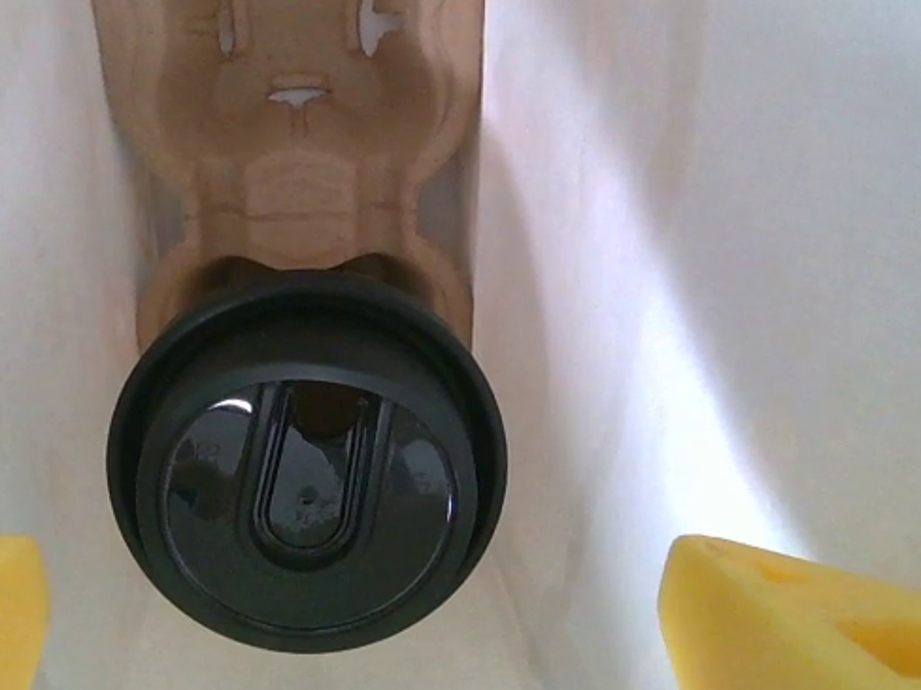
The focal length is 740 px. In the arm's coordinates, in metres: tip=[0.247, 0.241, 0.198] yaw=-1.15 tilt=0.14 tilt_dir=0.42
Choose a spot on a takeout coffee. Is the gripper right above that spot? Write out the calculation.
Takeout coffee: at (304, 477)
Going straight down, the gripper lands at: (353, 385)
Error right in the picture ≈ -0.010 m
Error up in the picture ≈ -0.021 m
Picture right, in the arm's axes = (cos(yaw), sin(yaw)) = (cos(-1.15), sin(-1.15)) = (0.408, -0.913)
Picture up, in the arm's axes = (-sin(yaw), cos(yaw)) = (0.913, 0.408)
Move = error right × picture right + error up × picture up = -0.010 × (0.408, -0.913) + (-0.021) × (0.913, 0.408) = (-0.023, 0.001) m
New position = tip + move = (0.247, 0.241) + (-0.023, 0.001) = (0.224, 0.242) m
Length of the move = √((-0.023)² + 0.001²) = 0.023 m
Lined up (within 0.02 m)? 0.023 ≥ 0.02, so no
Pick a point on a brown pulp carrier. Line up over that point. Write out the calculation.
Brown pulp carrier: at (287, 72)
Going straight down, the gripper lands at: (353, 385)
Error right in the picture ≈ -0.020 m
Error up in the picture ≈ 0.056 m
Picture right, in the arm's axes = (cos(yaw), sin(yaw)) = (cos(-1.15), sin(-1.15)) = (0.408, -0.913)
Picture up, in the arm's axes = (-sin(yaw), cos(yaw)) = (0.913, 0.408)
Move = error right × picture right + error up × picture up = -0.020 × (0.408, -0.913) + 0.056 × (0.913, 0.408) = (0.043, 0.041) m
New position = tip + move = (0.247, 0.241) + (0.043, 0.041) = (0.290, 0.282) m
Length of the move = √(0.043² + 0.041²) = 0.059 m
Lined up before moving (within 0.02 m)? 0.059 ≥ 0.02, so no
